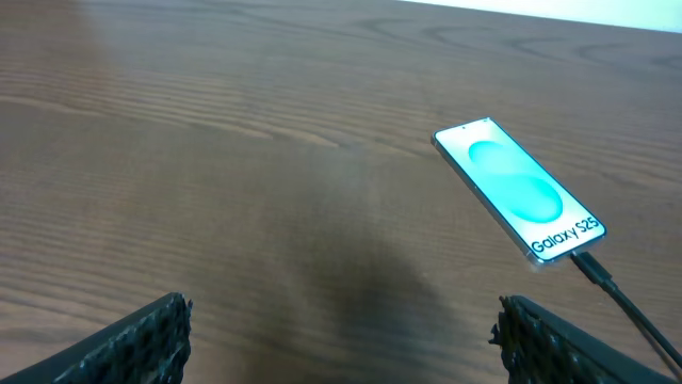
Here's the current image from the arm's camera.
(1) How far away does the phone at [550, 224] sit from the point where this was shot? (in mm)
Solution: 259 millimeters
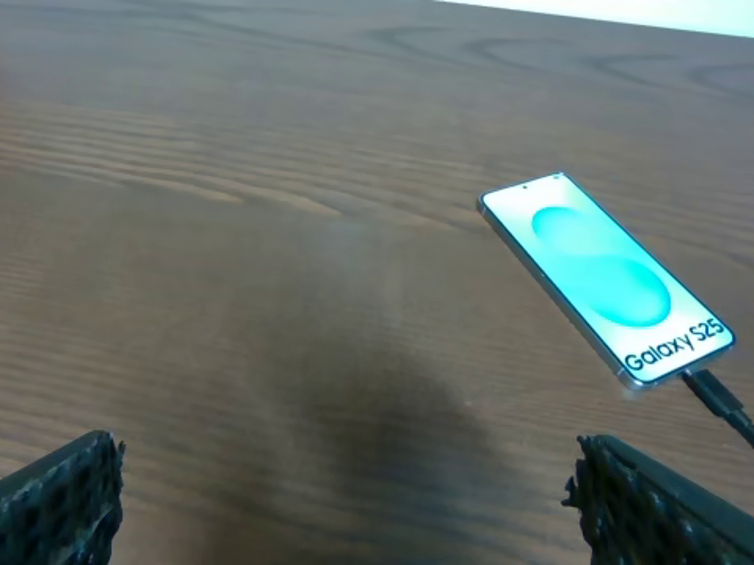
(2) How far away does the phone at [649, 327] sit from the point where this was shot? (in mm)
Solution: 260 millimeters
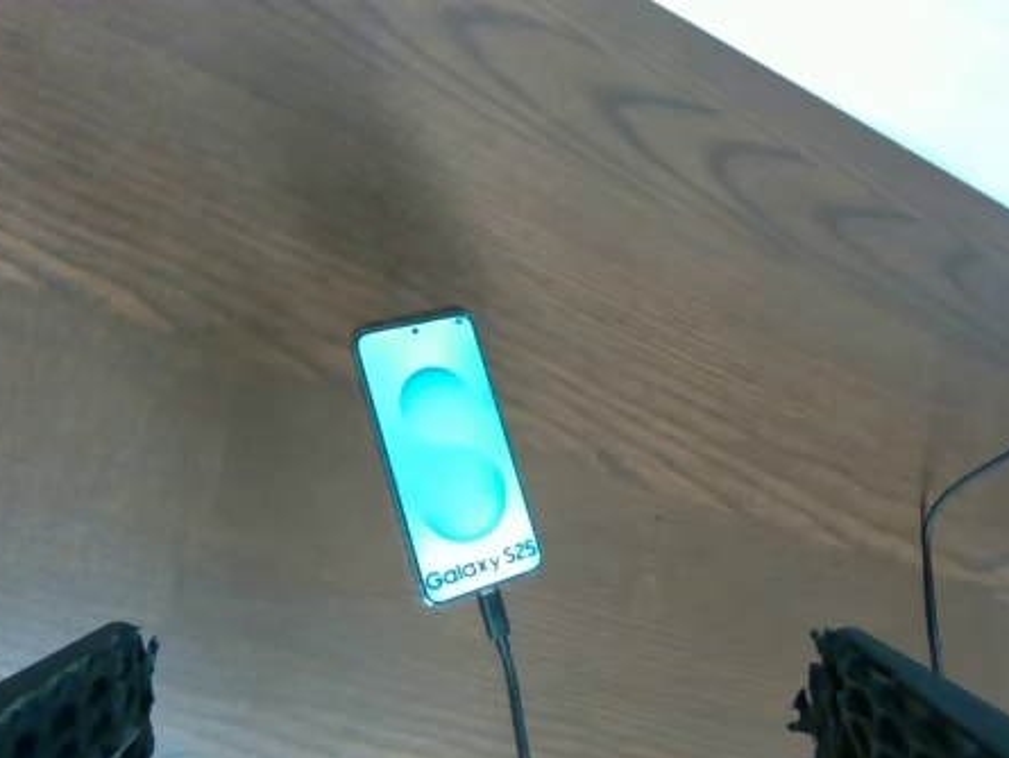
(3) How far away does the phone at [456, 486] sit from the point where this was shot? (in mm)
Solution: 386 millimeters
